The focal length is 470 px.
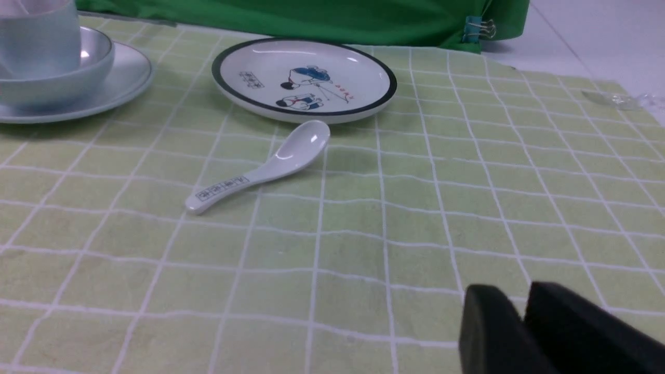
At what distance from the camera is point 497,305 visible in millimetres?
97

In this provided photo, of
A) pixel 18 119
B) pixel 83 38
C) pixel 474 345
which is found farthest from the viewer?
pixel 83 38

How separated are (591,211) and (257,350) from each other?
0.30 meters

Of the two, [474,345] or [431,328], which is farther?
[431,328]

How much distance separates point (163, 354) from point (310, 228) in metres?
0.13

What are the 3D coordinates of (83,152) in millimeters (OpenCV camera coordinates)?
(-206, -34, 377)

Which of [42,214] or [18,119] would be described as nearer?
[42,214]

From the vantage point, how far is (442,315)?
28.8 cm

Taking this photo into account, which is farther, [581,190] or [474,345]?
[581,190]

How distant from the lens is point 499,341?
0.09 m

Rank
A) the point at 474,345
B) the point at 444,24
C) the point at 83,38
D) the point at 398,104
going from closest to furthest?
1. the point at 474,345
2. the point at 83,38
3. the point at 398,104
4. the point at 444,24

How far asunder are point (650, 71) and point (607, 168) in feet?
1.04

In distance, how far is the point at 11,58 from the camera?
0.37 meters

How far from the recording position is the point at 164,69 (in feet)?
1.67

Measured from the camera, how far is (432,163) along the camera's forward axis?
42.3 cm

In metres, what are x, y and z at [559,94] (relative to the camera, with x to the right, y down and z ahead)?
(0.262, -0.122, 0.571)

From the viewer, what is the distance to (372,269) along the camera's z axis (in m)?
0.31

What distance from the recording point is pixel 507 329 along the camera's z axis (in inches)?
3.56

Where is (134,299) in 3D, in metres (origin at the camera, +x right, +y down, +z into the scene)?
(-0.119, 0.060, 0.273)

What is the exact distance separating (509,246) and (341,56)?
31.2 cm

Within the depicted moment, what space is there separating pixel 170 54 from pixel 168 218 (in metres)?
0.29

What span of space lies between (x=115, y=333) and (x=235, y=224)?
106 mm

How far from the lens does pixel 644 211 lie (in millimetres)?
399
